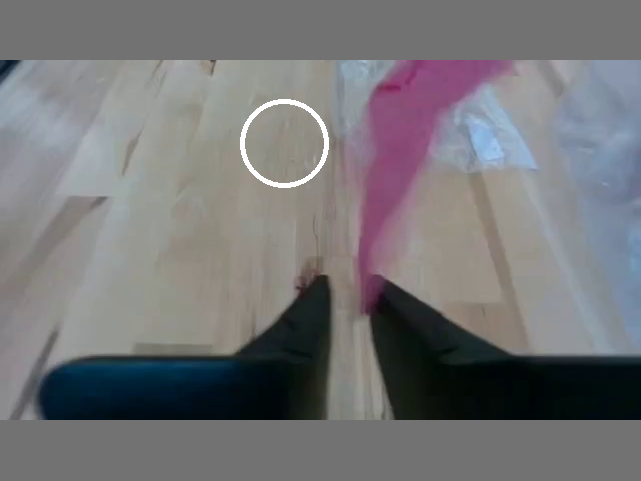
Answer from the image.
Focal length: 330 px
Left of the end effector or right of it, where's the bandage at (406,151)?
right
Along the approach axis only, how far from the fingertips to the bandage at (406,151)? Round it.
0.17 m
